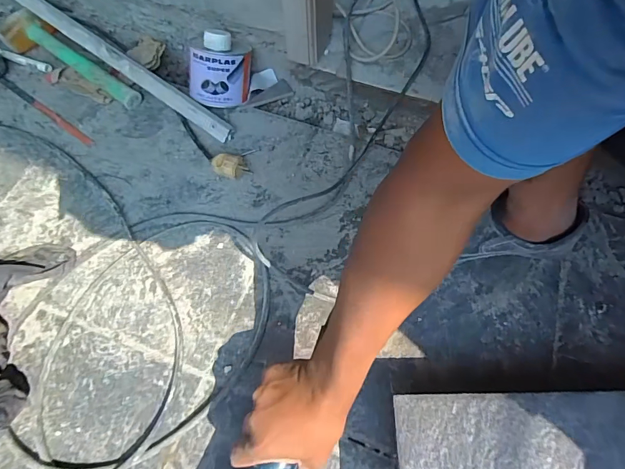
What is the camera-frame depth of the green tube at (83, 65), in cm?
69.2
